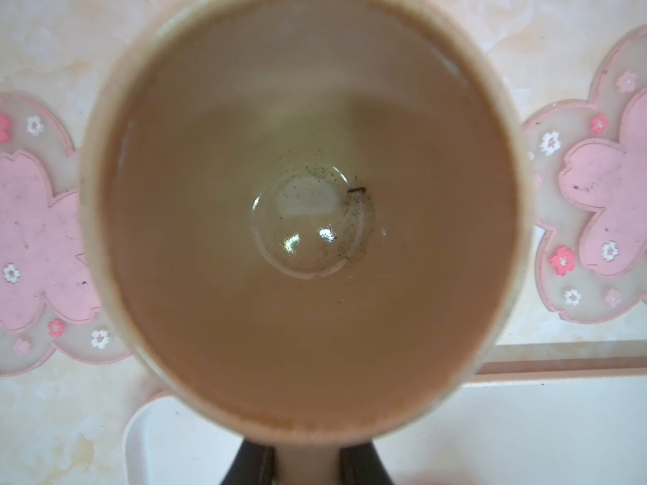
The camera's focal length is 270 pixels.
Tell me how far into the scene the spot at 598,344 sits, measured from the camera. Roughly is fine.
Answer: 18 cm
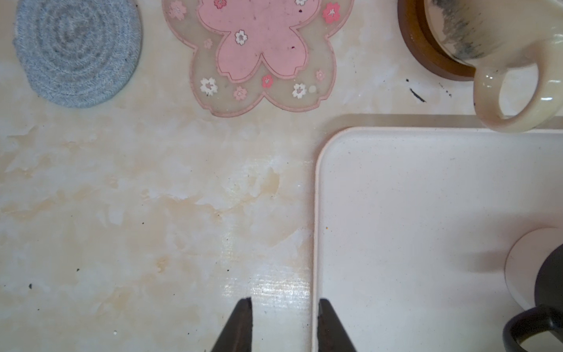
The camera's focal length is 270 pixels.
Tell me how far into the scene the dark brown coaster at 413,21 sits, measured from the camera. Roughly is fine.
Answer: 20 cm
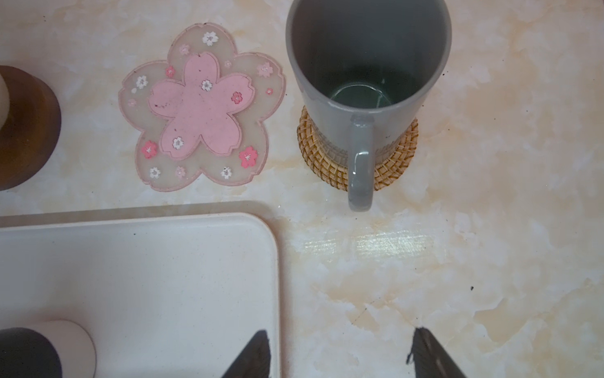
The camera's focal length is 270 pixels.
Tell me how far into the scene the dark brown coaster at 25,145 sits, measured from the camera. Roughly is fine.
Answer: 28 cm
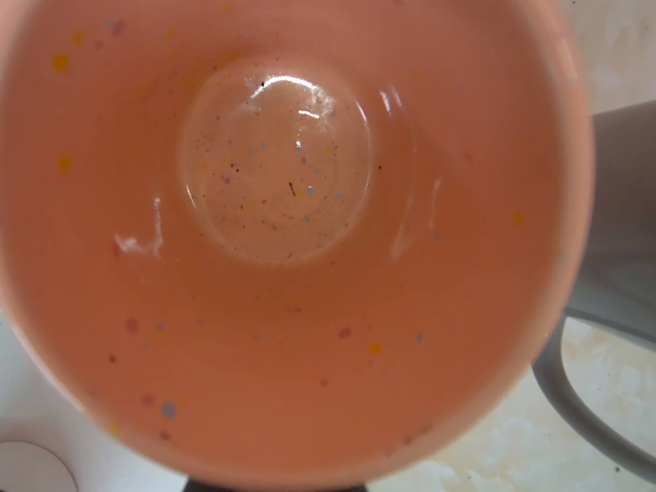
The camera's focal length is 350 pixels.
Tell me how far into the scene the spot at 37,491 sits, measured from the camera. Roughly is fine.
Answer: 15 cm
